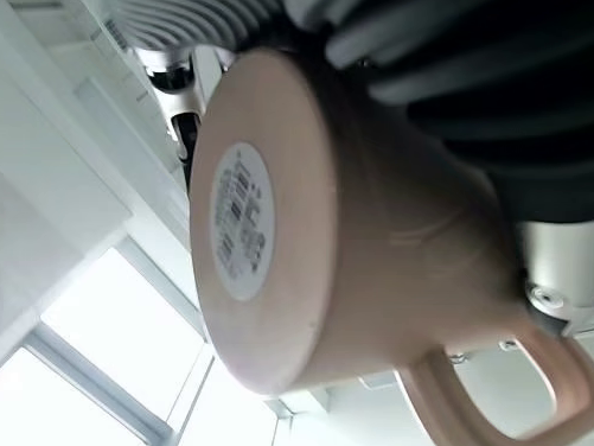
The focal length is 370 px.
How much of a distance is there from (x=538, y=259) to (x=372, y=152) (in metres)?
0.044

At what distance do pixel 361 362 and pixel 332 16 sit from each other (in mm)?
68

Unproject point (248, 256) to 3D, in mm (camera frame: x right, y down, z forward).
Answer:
(-12, 9, 94)

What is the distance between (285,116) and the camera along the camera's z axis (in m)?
0.080

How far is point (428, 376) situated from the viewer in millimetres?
89

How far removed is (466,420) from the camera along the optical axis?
8.8cm

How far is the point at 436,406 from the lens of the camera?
0.287 feet

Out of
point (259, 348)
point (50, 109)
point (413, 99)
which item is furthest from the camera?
point (50, 109)

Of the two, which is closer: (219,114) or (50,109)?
(219,114)

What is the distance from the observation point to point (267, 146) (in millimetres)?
86

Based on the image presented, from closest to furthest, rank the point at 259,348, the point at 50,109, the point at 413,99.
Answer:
the point at 413,99
the point at 259,348
the point at 50,109

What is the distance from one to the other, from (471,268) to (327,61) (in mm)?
56

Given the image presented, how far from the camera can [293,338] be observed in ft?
0.262

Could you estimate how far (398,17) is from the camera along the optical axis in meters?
0.055

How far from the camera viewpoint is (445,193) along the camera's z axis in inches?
3.23

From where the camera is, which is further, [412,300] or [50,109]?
[50,109]

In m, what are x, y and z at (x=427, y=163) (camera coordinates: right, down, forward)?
(0.028, -0.013, 0.081)

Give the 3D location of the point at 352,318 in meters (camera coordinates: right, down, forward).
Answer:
(0.012, 0.020, 0.076)

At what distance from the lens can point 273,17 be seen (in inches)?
3.29

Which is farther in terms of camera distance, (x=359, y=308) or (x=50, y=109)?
(x=50, y=109)

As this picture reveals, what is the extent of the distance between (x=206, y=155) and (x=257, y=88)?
30 mm

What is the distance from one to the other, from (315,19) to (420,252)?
0.160 feet

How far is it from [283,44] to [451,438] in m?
0.102
